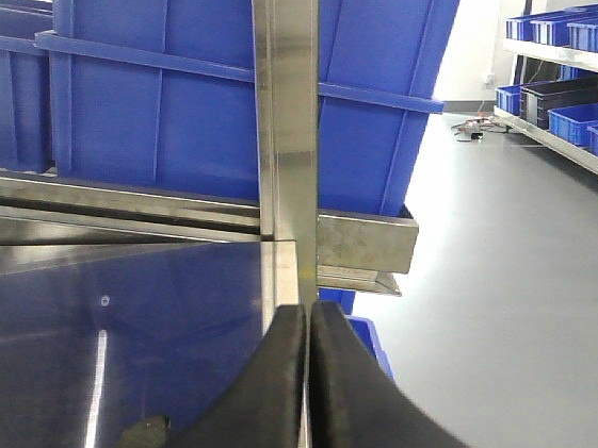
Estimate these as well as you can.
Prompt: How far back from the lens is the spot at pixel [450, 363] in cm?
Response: 179.8 centimeters

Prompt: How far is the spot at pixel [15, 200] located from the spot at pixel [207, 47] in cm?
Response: 28.4 centimeters

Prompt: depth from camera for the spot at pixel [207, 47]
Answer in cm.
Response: 60.2 centimeters

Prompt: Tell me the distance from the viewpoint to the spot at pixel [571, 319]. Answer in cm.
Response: 204.4 centimeters

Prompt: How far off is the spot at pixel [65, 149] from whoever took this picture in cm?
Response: 64.5 centimeters

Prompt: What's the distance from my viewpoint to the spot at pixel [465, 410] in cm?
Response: 160.2 centimeters

